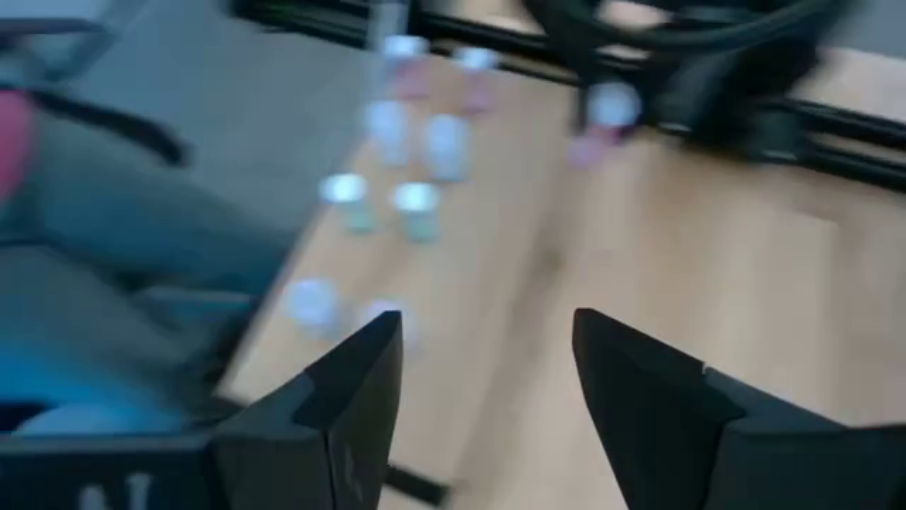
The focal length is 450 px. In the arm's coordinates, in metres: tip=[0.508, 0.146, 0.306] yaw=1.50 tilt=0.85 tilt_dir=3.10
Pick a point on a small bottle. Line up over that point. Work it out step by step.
Small bottle: pixel (344, 186)
Going straight down, the gripper lands at: (484, 446)
Error right in the picture: about -0.112 m
Error up in the picture: about 0.192 m
Picture right, in the arm's axes = (cos(yaw), sin(yaw)) = (cos(1.50), sin(1.50)) = (0.071, 0.997)
Picture up, in the arm's axes = (-sin(yaw), cos(yaw)) = (-0.997, 0.071)
Move = error right * picture right + error up * picture up = -0.112 * (0.071, 0.997) + 0.192 * (-0.997, 0.071) = (-0.199, -0.098) m
Goal = tip + move = (0.508, 0.146) + (-0.199, -0.098) = (0.309, 0.048) m
Length of the move = sqrt((-0.199)^2 + (-0.098)^2) = 0.222 m
Lined up to begin with (within 0.02 m)? 0.222 >= 0.02, so no
